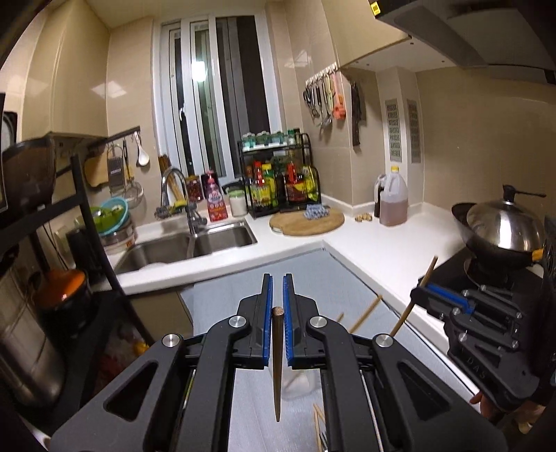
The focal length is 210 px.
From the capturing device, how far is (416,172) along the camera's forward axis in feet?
2.730

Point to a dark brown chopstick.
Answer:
[277,365]

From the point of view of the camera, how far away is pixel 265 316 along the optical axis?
83mm

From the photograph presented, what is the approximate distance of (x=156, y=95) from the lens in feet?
3.133

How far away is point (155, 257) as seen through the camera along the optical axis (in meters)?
1.050

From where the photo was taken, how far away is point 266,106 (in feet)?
3.927

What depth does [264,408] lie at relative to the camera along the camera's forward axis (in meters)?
0.292

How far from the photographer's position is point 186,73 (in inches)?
39.11

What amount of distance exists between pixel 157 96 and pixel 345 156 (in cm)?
114.0

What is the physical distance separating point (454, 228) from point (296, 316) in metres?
0.981

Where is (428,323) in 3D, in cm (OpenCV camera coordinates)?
(32.7, 21.2, 34.7)

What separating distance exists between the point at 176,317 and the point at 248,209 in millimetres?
707

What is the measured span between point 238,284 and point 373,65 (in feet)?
3.410

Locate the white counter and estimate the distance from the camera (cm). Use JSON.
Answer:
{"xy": [382, 250], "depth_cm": 66.4}

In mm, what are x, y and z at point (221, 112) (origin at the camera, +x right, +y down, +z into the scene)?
(-351, -695, 1146)

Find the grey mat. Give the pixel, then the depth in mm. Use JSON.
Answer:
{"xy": [313, 278], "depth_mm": 661}

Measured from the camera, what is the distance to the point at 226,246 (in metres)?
1.098

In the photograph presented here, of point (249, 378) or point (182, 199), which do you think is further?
point (182, 199)

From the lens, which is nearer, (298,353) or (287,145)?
(298,353)

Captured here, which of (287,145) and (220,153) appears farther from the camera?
(220,153)
